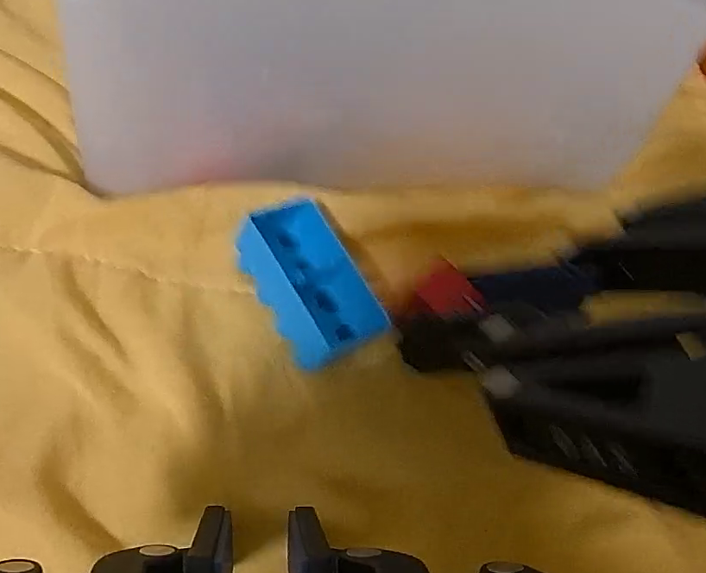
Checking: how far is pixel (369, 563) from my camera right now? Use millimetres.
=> 93mm.
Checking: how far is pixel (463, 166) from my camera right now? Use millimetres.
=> 244mm.
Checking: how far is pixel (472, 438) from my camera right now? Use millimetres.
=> 179mm.
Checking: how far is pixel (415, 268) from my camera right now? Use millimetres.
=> 215mm.
